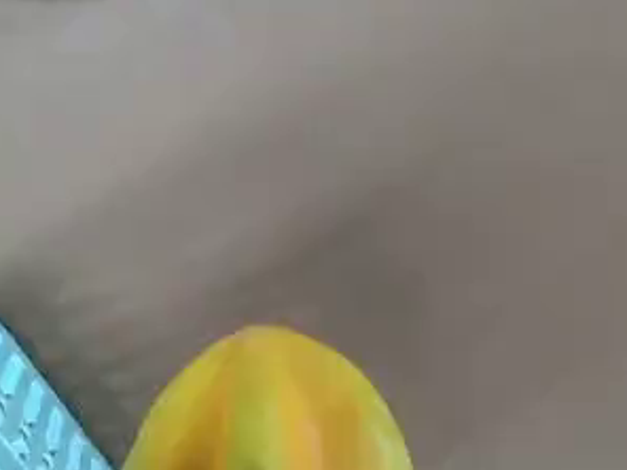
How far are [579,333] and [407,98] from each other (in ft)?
0.591

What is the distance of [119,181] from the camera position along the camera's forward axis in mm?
451

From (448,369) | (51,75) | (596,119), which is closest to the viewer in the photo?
(51,75)

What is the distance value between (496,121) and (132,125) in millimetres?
198

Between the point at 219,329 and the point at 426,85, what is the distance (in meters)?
0.180

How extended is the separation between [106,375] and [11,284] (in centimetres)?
7.6

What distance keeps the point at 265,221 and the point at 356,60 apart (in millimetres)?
100

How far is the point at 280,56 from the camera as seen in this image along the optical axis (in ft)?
1.451

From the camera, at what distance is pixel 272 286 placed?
0.475 m

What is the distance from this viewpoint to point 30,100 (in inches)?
17.19

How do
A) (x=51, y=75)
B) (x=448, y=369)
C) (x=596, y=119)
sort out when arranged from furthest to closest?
(x=448, y=369) > (x=596, y=119) > (x=51, y=75)

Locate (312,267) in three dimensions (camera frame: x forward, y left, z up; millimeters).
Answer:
(474, 1, -20)

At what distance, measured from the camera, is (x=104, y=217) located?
1.495 feet

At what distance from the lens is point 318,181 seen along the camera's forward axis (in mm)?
461

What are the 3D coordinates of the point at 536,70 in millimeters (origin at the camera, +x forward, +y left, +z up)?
(455, -121, 88)

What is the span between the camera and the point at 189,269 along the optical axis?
1.535 feet

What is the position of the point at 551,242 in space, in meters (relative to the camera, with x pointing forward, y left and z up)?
(0.482, -0.139, -0.005)

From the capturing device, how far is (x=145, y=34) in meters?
0.434

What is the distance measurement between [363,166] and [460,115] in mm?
60

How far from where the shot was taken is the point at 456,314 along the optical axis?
0.489m

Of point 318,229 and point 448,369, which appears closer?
point 318,229

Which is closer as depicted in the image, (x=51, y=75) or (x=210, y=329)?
(x=51, y=75)
